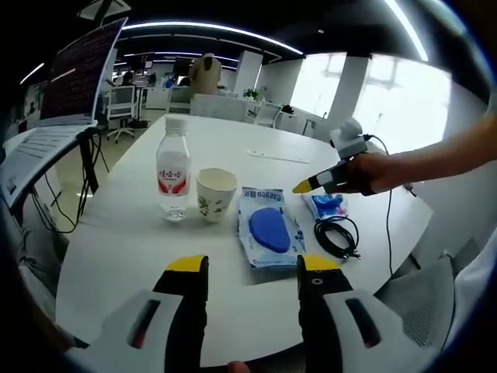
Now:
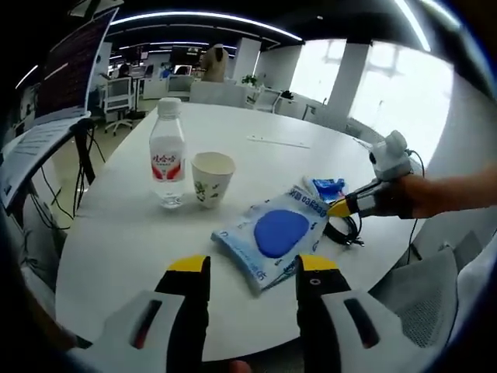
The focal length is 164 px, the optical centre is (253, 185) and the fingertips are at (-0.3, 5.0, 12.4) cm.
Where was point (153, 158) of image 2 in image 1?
[159, 172]
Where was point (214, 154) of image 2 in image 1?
[218, 170]
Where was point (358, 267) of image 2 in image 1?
[355, 277]
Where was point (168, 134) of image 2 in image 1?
[175, 150]
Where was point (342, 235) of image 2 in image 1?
[340, 249]
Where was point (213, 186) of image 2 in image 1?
[217, 201]
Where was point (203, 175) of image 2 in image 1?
[206, 190]
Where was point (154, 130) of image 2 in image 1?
[161, 146]
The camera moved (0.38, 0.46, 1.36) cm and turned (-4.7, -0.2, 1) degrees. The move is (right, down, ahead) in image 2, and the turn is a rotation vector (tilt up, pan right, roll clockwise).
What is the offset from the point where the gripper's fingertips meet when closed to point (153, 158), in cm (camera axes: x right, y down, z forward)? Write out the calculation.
In image 1: (159, 172)
Lens distortion: too large to triangulate
Depth ≈ 19.5 cm
Right of the camera ≈ -13.8 cm
Down from the camera ≈ -3.8 cm
From the fingertips = (right, down, depth) - fingertips = (-13.8, -3.8, 19.5) - (-0.3, 5.0, 12.4) = (-13.5, -8.8, 7.1) cm
Between the fingers? no
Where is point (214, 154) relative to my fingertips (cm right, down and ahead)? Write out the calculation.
In image 1: (218, 170)
Lens distortion: small
Without the rotation = (218, 170) rotated by (4.7, 0.2, -1) degrees = (218, 157)
Shift in x = 218 - 214 = 4 px, too small to triangulate
Depth ≈ 28.0 cm
Right of the camera ≈ -6.8 cm
Down from the camera ≈ -5.5 cm
From the fingertips = (right, down, depth) - fingertips = (-6.8, -5.5, 28.0) - (-0.3, 5.0, 12.4) = (-6.5, -10.5, 15.6) cm
Between the fingers? no
